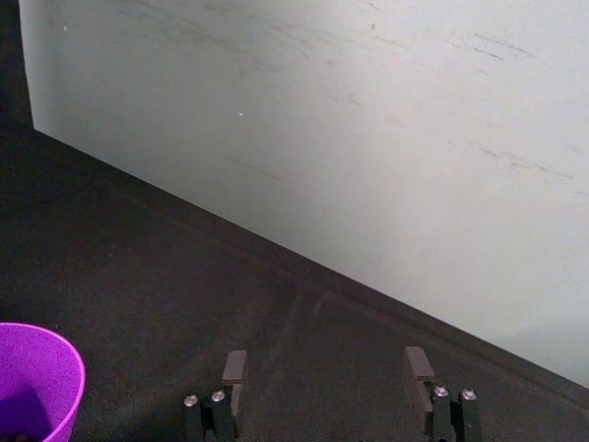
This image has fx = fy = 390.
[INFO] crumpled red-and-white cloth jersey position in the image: Not in frame
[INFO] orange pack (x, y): Not visible
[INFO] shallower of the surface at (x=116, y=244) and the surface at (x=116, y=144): The surface at (x=116, y=244)
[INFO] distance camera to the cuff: Not in the image
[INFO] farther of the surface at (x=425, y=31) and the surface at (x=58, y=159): The surface at (x=425, y=31)
